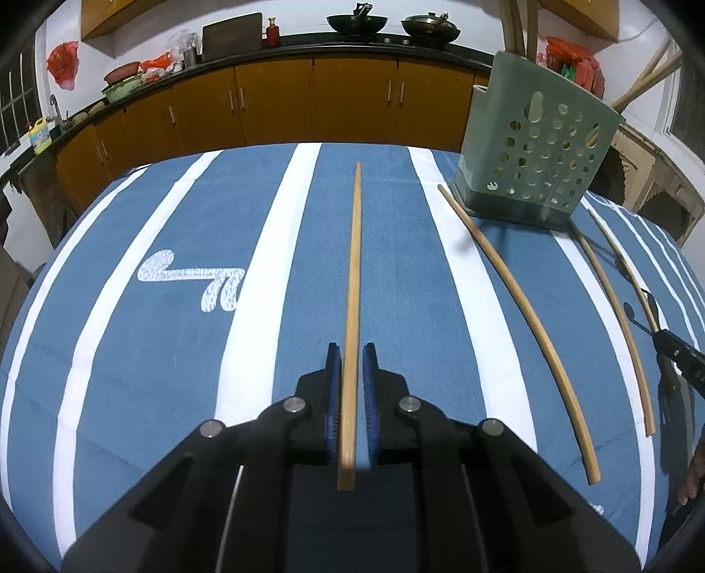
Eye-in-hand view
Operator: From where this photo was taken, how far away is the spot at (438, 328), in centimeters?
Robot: 14.1 centimeters
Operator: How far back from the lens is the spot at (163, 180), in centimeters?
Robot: 24.9 centimeters
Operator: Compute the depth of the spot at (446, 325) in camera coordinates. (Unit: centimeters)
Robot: 14.2 centimeters
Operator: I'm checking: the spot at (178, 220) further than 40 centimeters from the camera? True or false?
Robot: false
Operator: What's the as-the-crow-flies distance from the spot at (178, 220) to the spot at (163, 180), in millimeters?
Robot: 115 millimeters
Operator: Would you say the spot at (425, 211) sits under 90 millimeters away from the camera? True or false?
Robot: false
